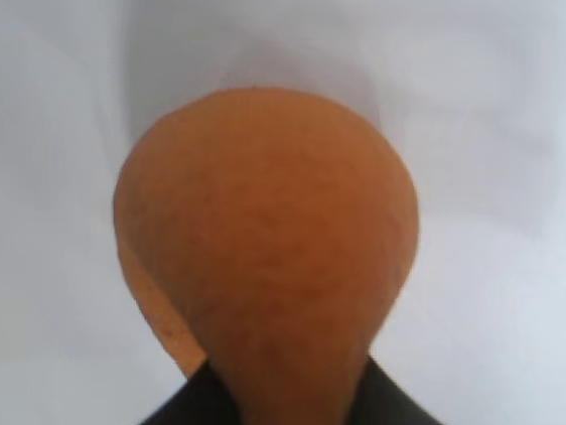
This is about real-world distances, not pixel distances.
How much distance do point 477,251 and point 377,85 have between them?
55 millimetres

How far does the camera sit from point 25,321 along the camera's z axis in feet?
0.584

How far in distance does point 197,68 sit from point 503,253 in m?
0.093

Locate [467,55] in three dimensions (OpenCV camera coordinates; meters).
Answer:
(0.040, -0.034, 0.111)

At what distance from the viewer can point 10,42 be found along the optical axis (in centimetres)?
12.4

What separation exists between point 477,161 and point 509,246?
0.090ft

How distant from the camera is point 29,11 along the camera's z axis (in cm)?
11.9

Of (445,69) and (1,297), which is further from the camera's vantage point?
(1,297)

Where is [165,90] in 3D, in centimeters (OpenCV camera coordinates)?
(-2.9, -3.0, 12.4)

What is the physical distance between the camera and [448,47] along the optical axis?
0.111 m

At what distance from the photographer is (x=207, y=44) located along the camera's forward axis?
117 mm

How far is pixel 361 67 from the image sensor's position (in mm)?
116

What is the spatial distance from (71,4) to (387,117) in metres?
0.077

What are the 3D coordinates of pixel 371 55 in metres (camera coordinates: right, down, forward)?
(0.019, -0.035, 0.114)

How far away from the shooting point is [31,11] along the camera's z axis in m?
0.119

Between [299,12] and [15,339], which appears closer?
[299,12]

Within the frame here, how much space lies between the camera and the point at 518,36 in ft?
0.354

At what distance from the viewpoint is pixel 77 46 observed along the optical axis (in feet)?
0.399

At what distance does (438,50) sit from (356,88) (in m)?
0.019

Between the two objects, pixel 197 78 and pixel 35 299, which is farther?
pixel 35 299
